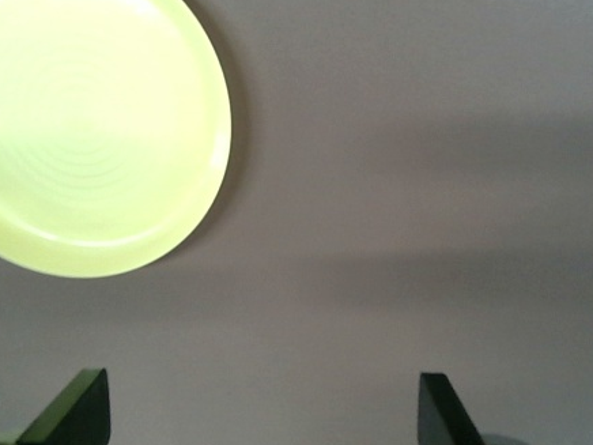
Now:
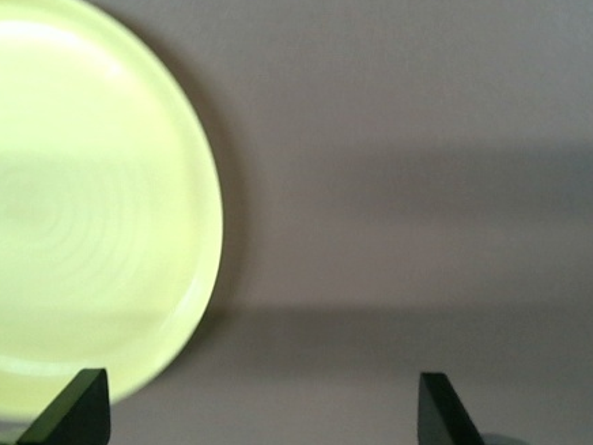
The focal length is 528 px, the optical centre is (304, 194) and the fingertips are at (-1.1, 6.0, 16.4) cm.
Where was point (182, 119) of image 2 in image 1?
[205, 57]
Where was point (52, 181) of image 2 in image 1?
[99, 98]
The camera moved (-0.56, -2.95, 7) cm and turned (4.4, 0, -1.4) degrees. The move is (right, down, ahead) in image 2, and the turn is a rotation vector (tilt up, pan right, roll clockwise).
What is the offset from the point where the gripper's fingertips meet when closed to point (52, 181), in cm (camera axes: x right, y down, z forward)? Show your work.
Match in image 1: (99, 98)
Lens distortion: small
With the camera's turn undone = (99, 98) rotated by (-4.4, 0, 1.4) degrees = (103, 134)
Shift in x = 103 - 52 = 51 px
Pixels from centre = 103 - 304 = -201 px
Depth = (focal length * move right - pixels from centre * move ahead) / shift = (528 * (-0.56) - (-201) * 7) / 51 = (-295.68 - (-1407)) / 51 = 1111.32 / 51 = 21.8 cm
Right of the camera = (x - centre x) * depth / focal length = (52 - 304) * 21.8 / 528 = -10.4 cm
Down from the camera = (y - centre y) * depth / focal length = (181 - 194) * 21.8 / 528 = -0.5 cm
Offset = (right, down, depth) - fingertips = (-10.4, -0.5, 21.8) - (-1.1, 6.0, 16.4) = (-9.3, -6.5, 5.4) cm
If I closed now, would that point be between the fingertips? no
